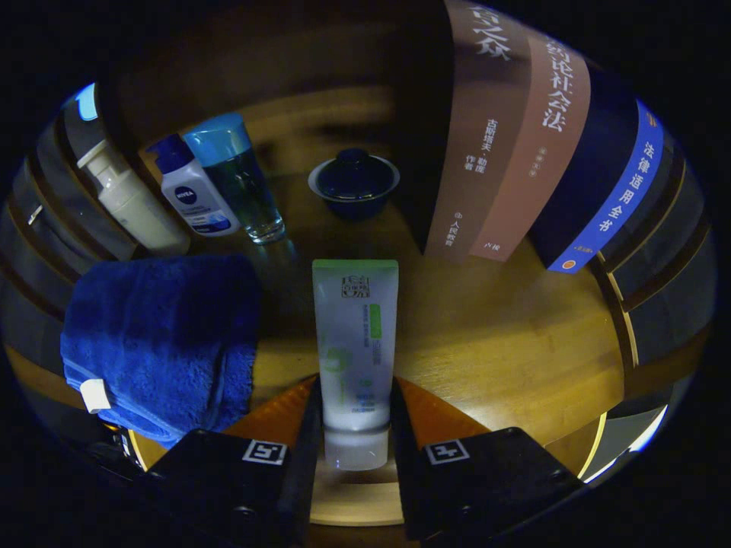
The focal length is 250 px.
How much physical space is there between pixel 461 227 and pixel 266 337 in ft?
0.524

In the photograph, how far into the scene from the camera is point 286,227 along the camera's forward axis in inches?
8.64

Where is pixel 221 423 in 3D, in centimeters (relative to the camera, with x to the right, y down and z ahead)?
(-9.3, 11.1, 11.4)

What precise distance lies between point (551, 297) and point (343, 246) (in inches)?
7.23

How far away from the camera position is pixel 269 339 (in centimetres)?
16.3

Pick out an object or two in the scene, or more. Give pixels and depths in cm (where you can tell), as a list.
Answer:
- small white bottle (194,190)
- dark lidded bowl (353,183): 17.4 cm
- clear blue-capped bottle (238,179)
- wooden countertop (512,342): 15.0 cm
- pump bottle (128,202)
- folded blue towel (162,342): 10.4 cm

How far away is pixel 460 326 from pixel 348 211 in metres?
0.131

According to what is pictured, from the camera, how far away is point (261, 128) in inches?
8.07

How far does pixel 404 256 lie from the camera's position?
19.5 centimetres

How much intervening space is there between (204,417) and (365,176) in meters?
0.219

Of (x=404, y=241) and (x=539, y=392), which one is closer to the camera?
(x=539, y=392)

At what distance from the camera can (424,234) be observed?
20.6 cm

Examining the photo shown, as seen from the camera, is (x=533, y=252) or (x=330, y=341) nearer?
(x=330, y=341)

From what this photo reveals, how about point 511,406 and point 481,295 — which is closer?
point 511,406

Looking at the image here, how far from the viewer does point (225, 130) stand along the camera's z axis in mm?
114

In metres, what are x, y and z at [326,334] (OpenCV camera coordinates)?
(-0.018, 0.032, 0.110)

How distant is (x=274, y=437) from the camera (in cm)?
6.8

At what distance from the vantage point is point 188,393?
101 mm
